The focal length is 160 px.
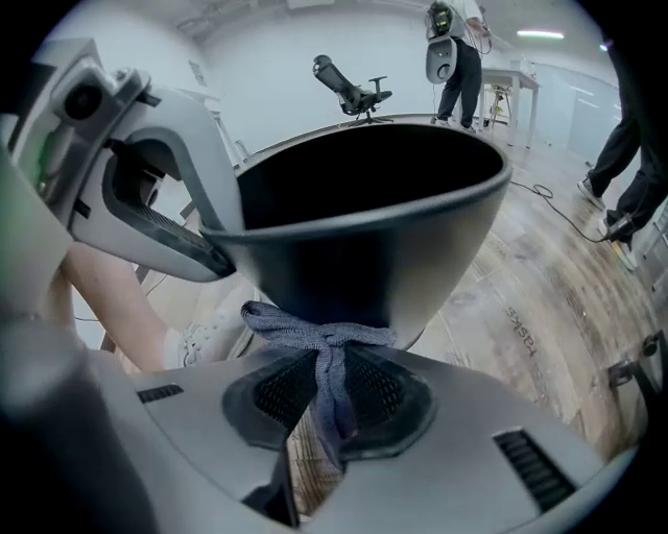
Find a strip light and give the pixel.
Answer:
(544, 33)

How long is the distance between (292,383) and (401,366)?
0.186 ft

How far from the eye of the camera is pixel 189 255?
0.199 feet

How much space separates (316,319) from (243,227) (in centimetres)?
7.4

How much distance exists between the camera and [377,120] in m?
1.588

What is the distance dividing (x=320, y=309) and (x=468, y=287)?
1.048 ft

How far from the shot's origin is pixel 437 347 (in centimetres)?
20.4

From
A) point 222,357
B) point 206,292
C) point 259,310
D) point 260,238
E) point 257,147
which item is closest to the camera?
point 260,238

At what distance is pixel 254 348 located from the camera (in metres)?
0.278

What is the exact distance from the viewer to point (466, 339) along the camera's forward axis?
0.196 m

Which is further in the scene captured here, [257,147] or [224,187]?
[257,147]

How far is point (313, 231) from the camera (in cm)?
4.5

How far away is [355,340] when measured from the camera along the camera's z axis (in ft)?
0.323

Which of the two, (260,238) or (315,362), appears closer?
(260,238)

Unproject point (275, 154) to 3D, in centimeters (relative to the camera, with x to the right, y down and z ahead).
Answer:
(-6.5, -12.7, 15.5)

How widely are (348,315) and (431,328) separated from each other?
213mm

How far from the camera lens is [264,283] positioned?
73mm

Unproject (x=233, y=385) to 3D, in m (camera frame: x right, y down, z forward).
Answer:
(-0.037, 0.045, 0.045)
